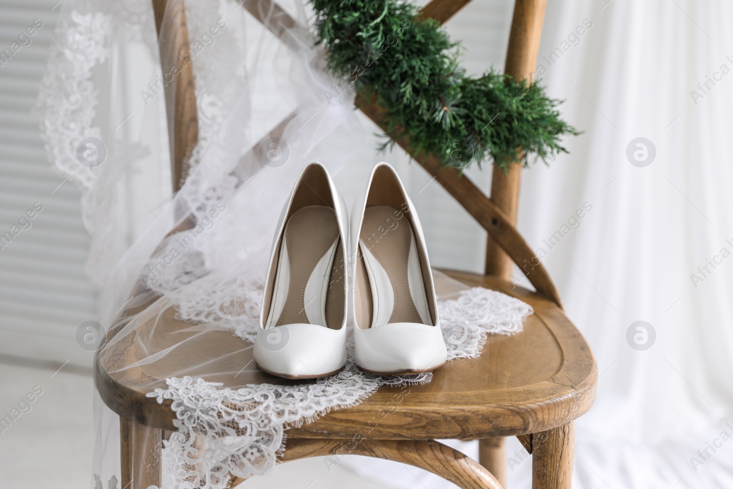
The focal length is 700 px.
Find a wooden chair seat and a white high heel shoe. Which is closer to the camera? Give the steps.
Wooden chair seat: at (433, 408), depth ≈ 51.6 cm
White high heel shoe: at (306, 283), depth ≈ 62.5 cm
Depths: 51.6 < 62.5
Answer: wooden chair seat
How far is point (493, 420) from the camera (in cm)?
51.7
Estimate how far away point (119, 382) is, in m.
0.546
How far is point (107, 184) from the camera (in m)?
0.696
